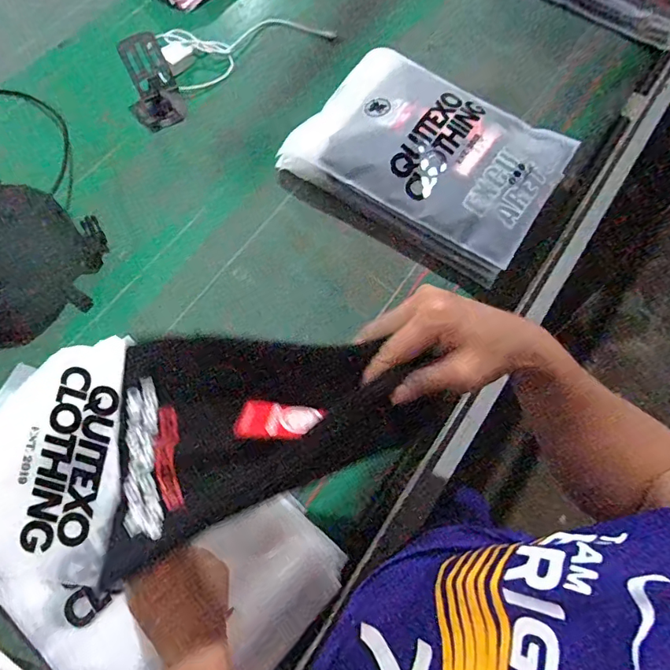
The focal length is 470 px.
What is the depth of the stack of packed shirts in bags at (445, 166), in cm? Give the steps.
Edge pixels: (328, 97), (536, 216)
Physical span ≈ 34.5 cm
Apparent span = √((536 - 328)² + (216 - 97)²) = 240 px
Depth = focal length × physical span / apparent span = 470 × 34.5 / 240 = 67.6 cm
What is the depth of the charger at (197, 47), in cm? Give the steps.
Edge pixels: (178, 90), (334, 31)
Physical span ≈ 28.3 cm
Apparent span = √((334 - 178)² + (90 - 31)²) = 167 px
Depth = focal length × physical span / apparent span = 470 × 28.3 / 167 = 79.6 cm
